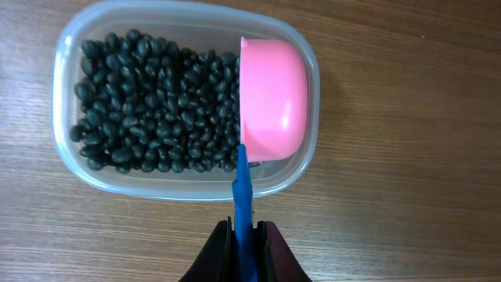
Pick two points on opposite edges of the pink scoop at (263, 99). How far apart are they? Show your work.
Physical span: about 3.5 cm
Edges: (240, 99), (307, 99)
Span in the image = 307 - 240 = 67 px
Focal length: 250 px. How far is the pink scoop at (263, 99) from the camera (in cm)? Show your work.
Distance = focal length * physical span / span in the image = 250 * 3.5 / 67 = 13.1 cm
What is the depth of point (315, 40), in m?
0.24
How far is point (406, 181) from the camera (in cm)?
26.5
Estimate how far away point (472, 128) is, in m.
0.28
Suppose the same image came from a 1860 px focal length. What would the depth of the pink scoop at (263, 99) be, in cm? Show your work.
Distance = focal length * physical span / span in the image = 1860 * 3.5 / 67 = 97.2 cm
